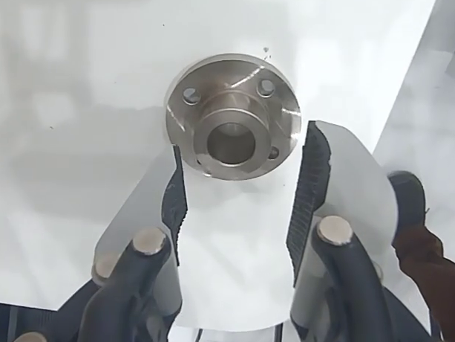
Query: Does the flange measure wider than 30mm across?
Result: yes
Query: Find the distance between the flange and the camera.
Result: The distance between the lens and the flange is 130mm.
